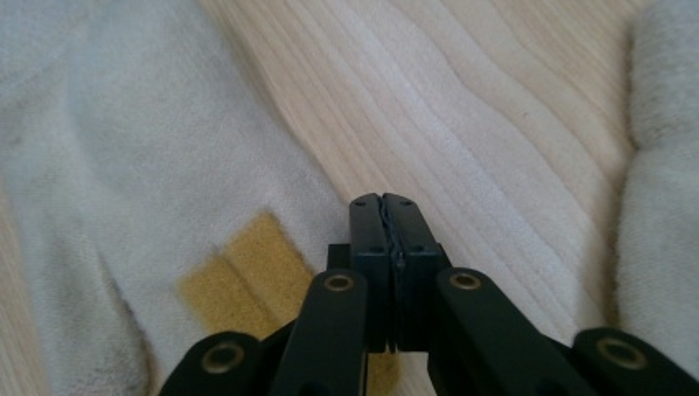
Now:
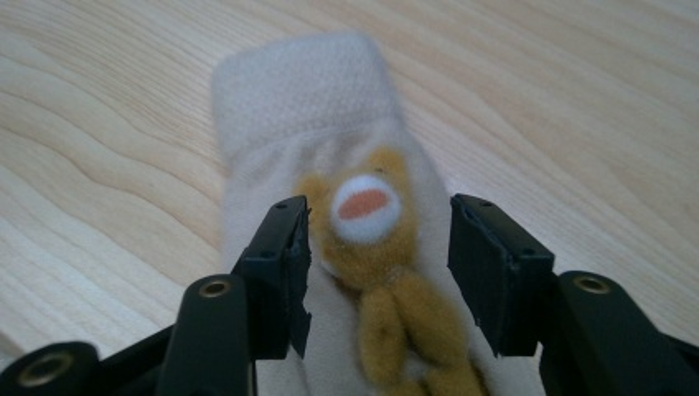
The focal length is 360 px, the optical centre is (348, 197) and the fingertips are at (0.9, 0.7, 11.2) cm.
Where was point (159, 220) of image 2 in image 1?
[529, 158]
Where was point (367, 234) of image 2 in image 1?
out of view
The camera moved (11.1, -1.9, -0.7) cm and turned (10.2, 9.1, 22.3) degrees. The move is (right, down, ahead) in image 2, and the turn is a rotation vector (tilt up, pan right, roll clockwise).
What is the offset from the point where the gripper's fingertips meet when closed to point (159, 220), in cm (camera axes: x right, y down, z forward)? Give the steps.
In image 1: (529, 158)
Lens distortion: small
Corrected for the turn = (529, 158) rotated by (-10.2, -9.1, -22.3) degrees = (447, 171)
Parallax in x = 447 - 159 = 288 px
Pixels from centre = 447 - 348 = 99 px
Depth = (focal length * move right - pixels from centre * move ahead) / parallax = (360 * 11.1 - 99 * (-0.7)) / 288 = (3996 - (-69.3)) / 288 = 4065.3 / 288 = 14.1 cm
Right of the camera = (x - centre x) * depth / focal length = (159 - 348) * 14.1 / 360 = -7.4 cm
Down from the camera = (y - centre y) * depth / focal length = (220 - 197) * 14.1 / 360 = 0.9 cm
Offset = (right, down, depth) - fingertips = (-7.4, 0.9, 14.1) - (0.9, 0.7, 11.2) = (-8.3, 0.2, 2.9) cm
Between the fingers? no
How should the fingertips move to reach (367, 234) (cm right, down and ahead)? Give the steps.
In image 1: out of view, so can't triangulate
Depth ~ 11.9 cm
Right of the camera = (x - centre x) * depth / focal length = (367 - 348) * 11.9 / 360 = 0.6 cm
Down from the camera = (y - centre y) * depth / focal length = (234 - 197) * 11.9 / 360 = 1.2 cm
Offset = (right, down, depth) - fingertips = (0.6, 1.2, 11.9) - (0.9, 0.7, 11.2) = (-0.3, 0.5, 0.7) cm
Between the fingers? yes
